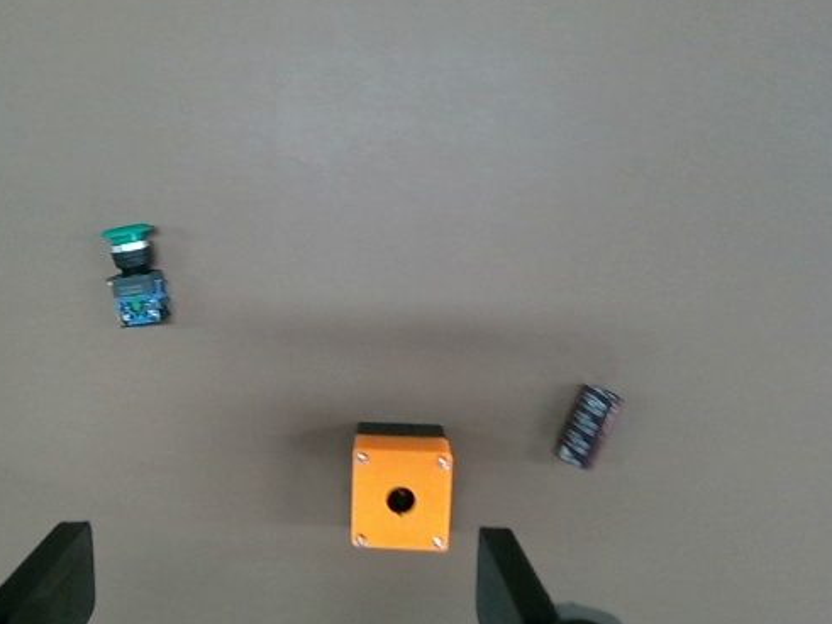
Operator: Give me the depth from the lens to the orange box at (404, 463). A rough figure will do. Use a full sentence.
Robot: The distance from the camera to the orange box at (404, 463) is 49 cm.
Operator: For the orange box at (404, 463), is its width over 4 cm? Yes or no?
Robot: Yes.
